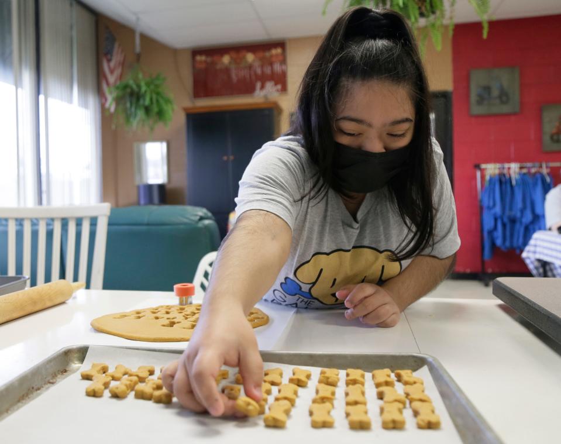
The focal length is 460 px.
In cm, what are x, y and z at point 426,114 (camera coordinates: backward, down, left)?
(-95, -22, -30)

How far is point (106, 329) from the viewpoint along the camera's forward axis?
3.03ft

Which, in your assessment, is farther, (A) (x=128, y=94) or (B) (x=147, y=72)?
(B) (x=147, y=72)

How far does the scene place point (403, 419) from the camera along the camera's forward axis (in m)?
0.51

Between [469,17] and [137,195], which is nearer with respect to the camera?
[469,17]

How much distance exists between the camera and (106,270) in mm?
2256

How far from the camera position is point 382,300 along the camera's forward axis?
3.18 feet

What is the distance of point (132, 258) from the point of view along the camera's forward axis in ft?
7.29

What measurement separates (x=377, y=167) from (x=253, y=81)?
15.8 feet

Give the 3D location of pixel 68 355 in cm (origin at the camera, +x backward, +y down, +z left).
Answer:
(-70, 21, 33)

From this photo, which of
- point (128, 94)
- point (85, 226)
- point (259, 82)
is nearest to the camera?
point (85, 226)

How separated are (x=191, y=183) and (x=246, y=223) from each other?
14.8ft

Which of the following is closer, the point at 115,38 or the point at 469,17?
the point at 469,17

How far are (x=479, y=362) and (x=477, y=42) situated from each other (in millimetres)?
5027

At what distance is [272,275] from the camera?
726mm

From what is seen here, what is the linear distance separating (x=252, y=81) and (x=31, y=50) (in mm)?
2320

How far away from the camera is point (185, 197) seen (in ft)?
18.7

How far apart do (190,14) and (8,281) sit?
392cm

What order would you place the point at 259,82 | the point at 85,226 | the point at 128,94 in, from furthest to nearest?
the point at 259,82 > the point at 128,94 > the point at 85,226

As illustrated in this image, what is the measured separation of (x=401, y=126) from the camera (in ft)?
2.89

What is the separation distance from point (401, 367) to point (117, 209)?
1908 millimetres

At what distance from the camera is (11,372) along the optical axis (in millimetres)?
730

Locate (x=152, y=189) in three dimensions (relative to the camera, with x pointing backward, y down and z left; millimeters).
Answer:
(-5402, -379, 1502)
